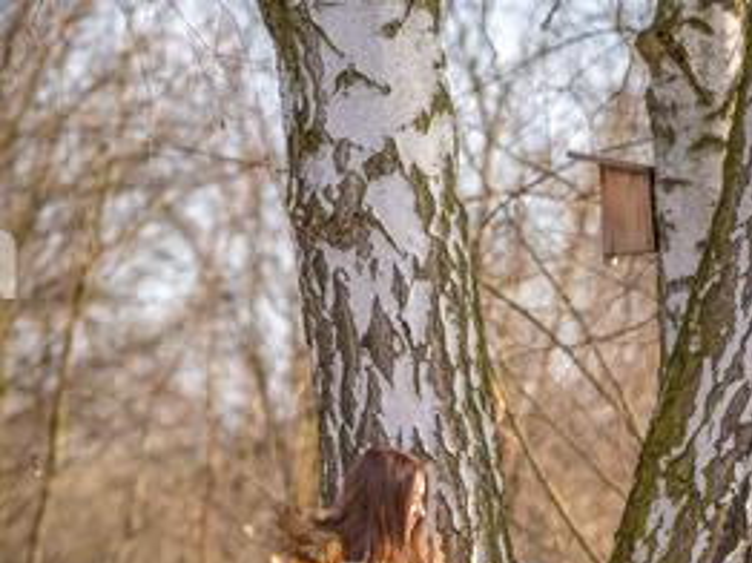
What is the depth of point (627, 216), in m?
14.869
